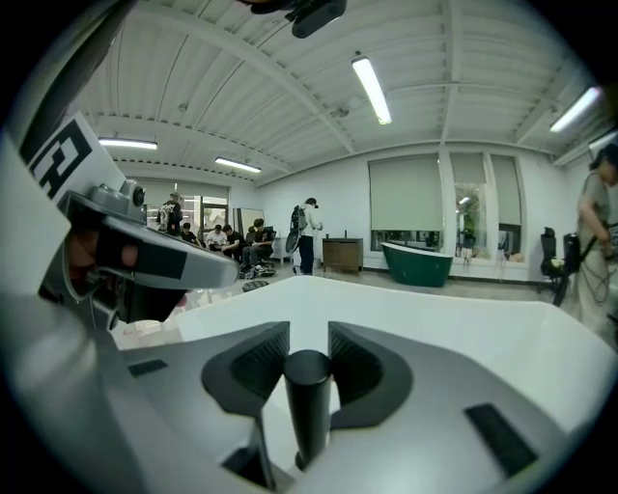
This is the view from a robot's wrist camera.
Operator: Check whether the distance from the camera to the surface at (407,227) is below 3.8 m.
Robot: Yes
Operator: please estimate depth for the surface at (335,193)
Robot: About 3.45 m
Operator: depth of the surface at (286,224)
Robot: About 4.40 m
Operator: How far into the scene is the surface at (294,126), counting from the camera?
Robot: About 2.24 m
